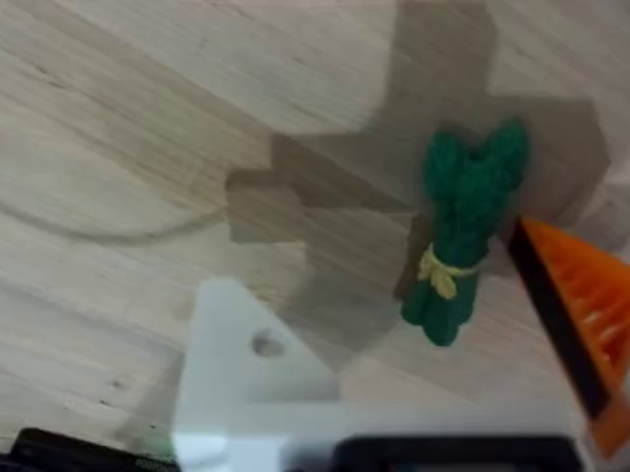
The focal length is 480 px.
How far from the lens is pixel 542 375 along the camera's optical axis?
0.25 m

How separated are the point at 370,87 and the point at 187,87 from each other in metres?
0.06

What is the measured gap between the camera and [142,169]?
0.18m

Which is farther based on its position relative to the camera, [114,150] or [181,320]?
[181,320]

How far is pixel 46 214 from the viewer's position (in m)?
0.19

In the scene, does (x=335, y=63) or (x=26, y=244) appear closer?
(x=335, y=63)

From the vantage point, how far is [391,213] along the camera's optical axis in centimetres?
19.3

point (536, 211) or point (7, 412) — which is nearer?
point (536, 211)

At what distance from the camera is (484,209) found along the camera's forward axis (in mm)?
188

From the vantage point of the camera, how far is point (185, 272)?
0.21 meters

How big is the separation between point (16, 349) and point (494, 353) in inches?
9.62

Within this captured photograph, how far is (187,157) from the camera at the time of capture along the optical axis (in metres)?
0.18

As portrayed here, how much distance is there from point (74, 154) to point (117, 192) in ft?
0.07

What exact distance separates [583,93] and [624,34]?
0.02 meters

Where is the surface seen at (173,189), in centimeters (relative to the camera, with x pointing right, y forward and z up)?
(-5.6, 18.7, 1.8)

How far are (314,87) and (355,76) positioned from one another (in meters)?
0.01

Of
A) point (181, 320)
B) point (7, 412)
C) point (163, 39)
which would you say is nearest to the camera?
point (163, 39)

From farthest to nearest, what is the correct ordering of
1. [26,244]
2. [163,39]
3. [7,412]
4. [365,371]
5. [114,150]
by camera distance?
[7,412], [365,371], [26,244], [114,150], [163,39]

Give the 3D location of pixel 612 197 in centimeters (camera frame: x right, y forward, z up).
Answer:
(11.7, 19.2, 1.5)

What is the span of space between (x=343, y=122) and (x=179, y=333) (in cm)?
13.4

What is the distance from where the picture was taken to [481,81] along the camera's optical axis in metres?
0.16

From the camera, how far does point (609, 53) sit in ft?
0.53

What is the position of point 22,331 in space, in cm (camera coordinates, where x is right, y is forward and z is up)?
(-14.6, 23.4, -4.8)
